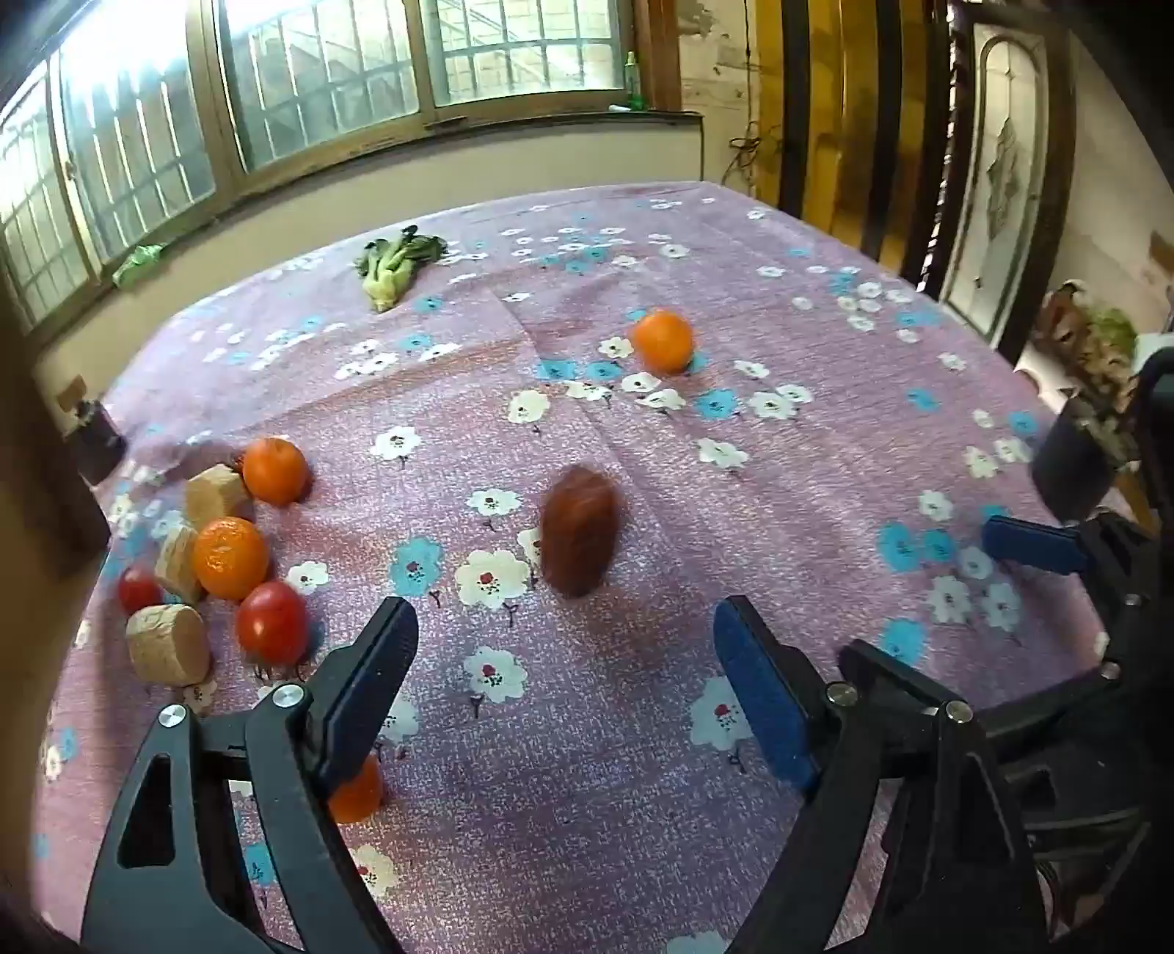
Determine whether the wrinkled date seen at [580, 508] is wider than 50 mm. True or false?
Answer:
false
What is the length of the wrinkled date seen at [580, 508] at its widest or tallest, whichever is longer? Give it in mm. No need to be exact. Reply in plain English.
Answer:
Best guess, 44 mm.
